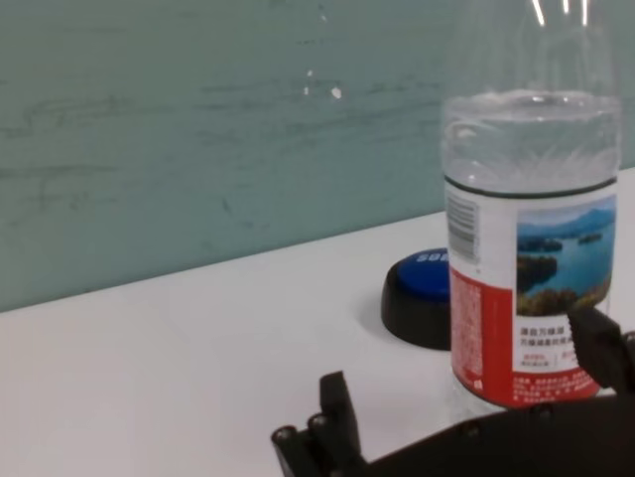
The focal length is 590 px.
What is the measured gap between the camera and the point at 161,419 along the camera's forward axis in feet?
1.022

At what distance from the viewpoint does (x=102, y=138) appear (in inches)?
17.25

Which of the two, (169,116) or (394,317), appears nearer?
(394,317)

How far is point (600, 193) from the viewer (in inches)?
8.18

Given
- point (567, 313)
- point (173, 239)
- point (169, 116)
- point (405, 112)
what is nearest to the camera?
point (567, 313)

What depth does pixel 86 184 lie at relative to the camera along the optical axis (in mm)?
444

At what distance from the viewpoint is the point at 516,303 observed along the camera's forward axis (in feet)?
0.732

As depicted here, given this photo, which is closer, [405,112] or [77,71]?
[77,71]

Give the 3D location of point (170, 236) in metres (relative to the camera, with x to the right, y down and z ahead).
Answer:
(-0.125, -0.011, 0.481)

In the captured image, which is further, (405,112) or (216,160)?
(405,112)

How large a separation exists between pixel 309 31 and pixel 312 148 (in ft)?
0.299

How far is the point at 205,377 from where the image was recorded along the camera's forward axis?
0.344m

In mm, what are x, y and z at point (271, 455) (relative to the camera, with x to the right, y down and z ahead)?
(-25, 96, 279)

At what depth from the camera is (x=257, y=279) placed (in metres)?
0.460

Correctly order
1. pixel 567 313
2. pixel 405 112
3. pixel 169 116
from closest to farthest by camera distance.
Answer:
1. pixel 567 313
2. pixel 169 116
3. pixel 405 112

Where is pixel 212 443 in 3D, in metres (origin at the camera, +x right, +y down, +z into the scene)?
(-0.054, 0.094, 0.291)

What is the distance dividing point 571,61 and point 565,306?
8.6 cm

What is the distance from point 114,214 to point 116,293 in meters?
0.061

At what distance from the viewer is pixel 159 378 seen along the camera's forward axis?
0.348 m

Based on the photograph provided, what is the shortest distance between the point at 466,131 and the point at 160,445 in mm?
206

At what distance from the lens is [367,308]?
1.319 ft

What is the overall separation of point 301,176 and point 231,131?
0.231ft

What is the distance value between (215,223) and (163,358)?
15.2 cm
